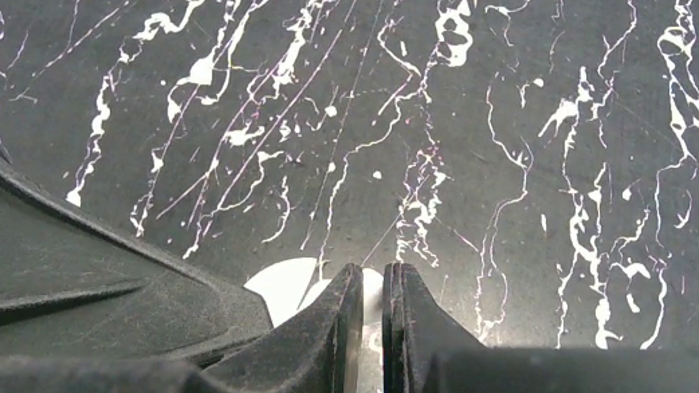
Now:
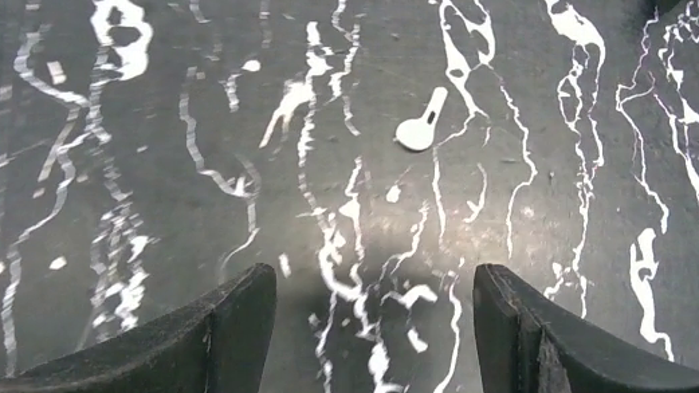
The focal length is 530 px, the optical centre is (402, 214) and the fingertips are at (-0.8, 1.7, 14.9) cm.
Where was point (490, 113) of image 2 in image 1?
[698, 159]
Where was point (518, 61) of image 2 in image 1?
out of view
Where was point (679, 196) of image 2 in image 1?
out of view
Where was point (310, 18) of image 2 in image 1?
[582, 63]
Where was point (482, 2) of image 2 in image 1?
[697, 86]
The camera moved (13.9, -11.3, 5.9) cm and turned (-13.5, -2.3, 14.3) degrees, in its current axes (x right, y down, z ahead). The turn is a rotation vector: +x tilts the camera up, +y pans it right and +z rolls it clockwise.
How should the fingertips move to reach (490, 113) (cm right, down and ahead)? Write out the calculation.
In image 1: (698, 159)
Lens distortion: small
With the camera's turn undone = (698, 159) rotated by (13.5, 2.3, -14.3) degrees = (708, -58)
Shift in x = 708 - 490 = 218 px
Pixels from centre = 708 - 402 = 306 px
Depth = (focal length · move right - pixels from centre · move ahead) / shift = (530 · 13.9 - 306 · 5.9) / 218 = (7367 - 1805.4) / 218 = 5561.6 / 218 = 25.5 cm
Right of the camera = (x - centre x) · depth / focal length = (490 - 402) · 25.5 / 530 = 4.2 cm
Down from the camera = (y - centre y) · depth / focal length = (113 - 214) · 25.5 / 530 = -4.9 cm
From the fingertips = (right, down, depth) - fingertips = (4.2, -4.9, 25.5) - (-0.8, 1.7, 14.9) = (5.0, -6.6, 10.6) cm
Would the fingertips close on that exact spot? no
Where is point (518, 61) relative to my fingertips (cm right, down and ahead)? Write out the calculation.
In image 1: out of view, so can't triangulate
Depth by eye ≈ 25.5 cm
Right of the camera = (x - centre x) · depth / focal length = (518 - 402) · 25.5 / 530 = 5.6 cm
Down from the camera = (y - centre y) · depth / focal length = (61 - 214) · 25.5 / 530 = -7.4 cm
From the fingertips = (right, down, depth) - fingertips = (5.6, -7.4, 25.5) - (-0.8, 1.7, 14.9) = (6.4, -9.1, 10.6) cm
Would the fingertips close on that exact spot? no
